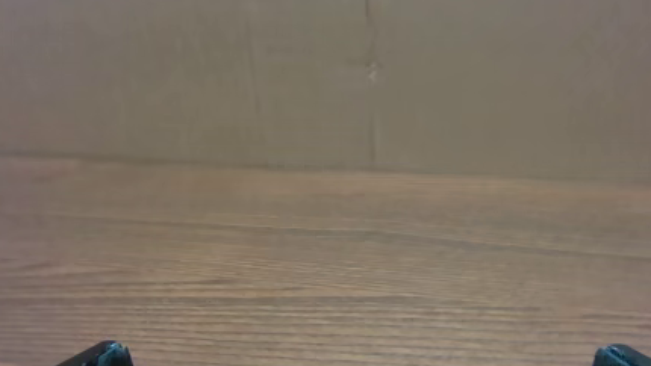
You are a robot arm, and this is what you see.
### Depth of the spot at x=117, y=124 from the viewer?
0.716m

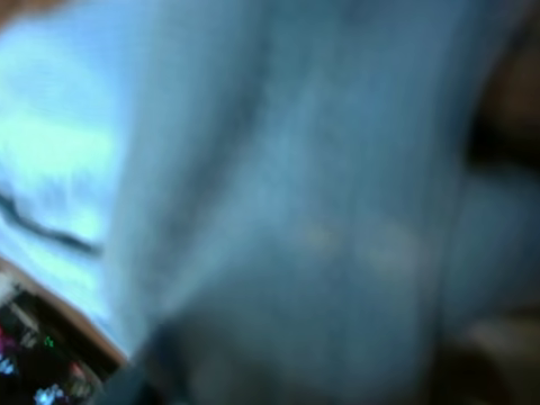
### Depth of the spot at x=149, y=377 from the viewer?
0.059m

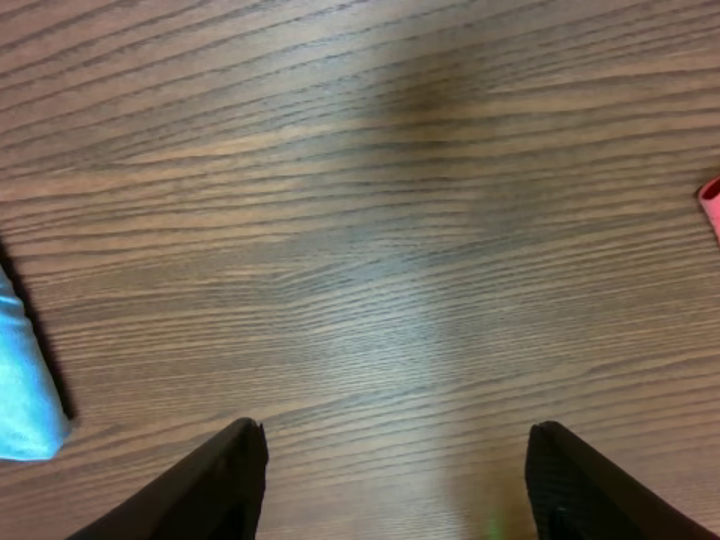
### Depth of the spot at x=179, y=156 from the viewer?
0.238m

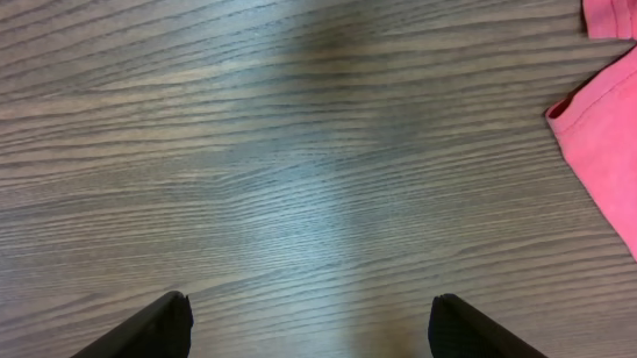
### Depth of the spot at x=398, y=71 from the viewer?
0.225m

